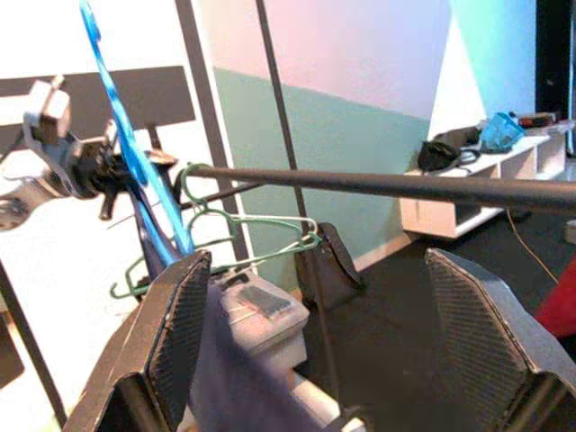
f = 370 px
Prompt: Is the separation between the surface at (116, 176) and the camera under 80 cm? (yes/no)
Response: yes

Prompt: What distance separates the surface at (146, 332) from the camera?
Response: Maybe 7.4 cm.

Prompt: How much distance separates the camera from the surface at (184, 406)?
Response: It's 8.1 cm away.

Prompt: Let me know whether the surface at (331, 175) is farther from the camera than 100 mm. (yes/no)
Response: yes

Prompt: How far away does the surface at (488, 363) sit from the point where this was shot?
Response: 7.8 cm.

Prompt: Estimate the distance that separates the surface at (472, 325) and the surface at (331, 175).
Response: Somewhere around 16.9 cm.

